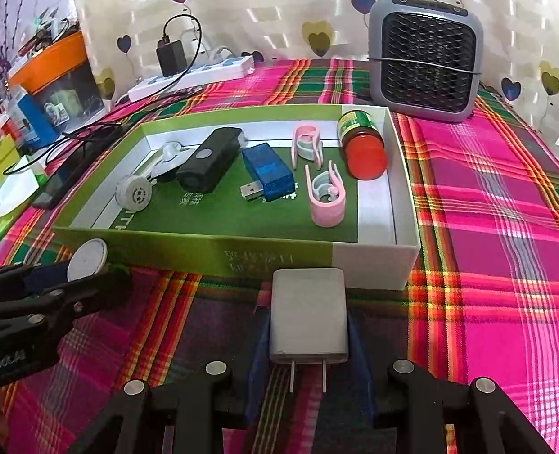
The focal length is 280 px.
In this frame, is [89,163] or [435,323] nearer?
[435,323]

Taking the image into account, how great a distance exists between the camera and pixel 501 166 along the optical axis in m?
0.187

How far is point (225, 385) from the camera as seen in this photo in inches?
2.81

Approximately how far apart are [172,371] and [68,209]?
0.154m

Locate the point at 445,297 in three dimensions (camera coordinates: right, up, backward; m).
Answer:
(0.084, -0.035, -0.119)

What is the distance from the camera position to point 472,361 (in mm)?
94

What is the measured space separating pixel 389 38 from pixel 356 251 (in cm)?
22.3

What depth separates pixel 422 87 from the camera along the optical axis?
0.726 feet

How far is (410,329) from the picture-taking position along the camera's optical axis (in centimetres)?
11.3

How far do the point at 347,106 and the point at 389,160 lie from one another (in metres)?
0.060

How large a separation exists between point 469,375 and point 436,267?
6.1 cm

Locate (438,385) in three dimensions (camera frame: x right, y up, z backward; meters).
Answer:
(0.044, -0.045, -0.059)

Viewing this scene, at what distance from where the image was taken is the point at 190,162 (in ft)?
0.639

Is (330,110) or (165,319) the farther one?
(330,110)

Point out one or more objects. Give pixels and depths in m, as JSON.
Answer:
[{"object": "white wall charger", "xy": [309, 319], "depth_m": 0.107}]

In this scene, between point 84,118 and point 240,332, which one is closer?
point 240,332

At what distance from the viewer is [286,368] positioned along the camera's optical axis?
0.112m

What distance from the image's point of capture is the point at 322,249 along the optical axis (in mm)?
113
